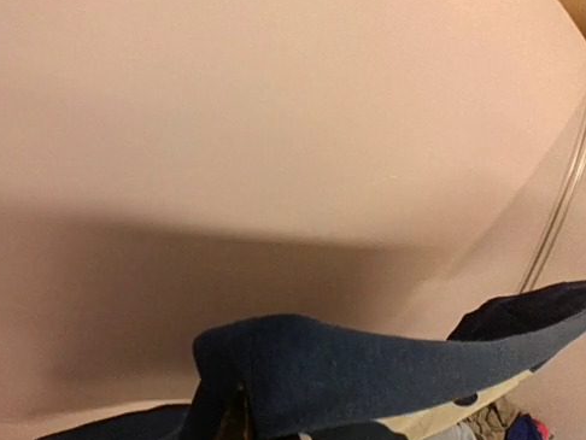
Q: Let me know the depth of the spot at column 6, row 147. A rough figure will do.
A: 28 centimeters
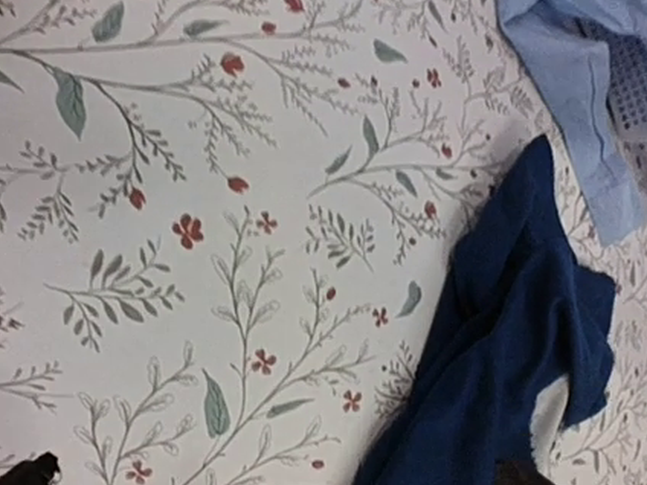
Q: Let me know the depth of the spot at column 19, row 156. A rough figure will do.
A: 22 centimeters
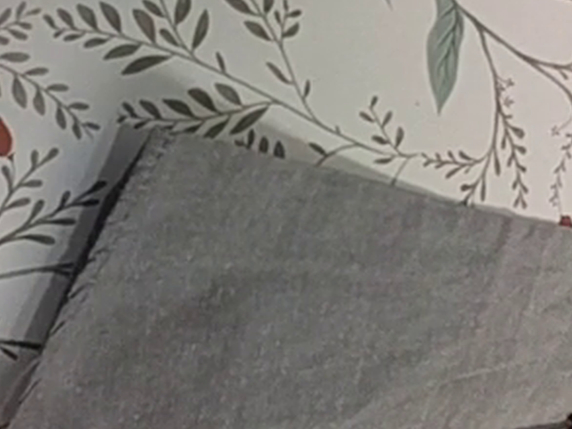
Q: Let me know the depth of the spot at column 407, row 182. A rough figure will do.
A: 21 centimeters
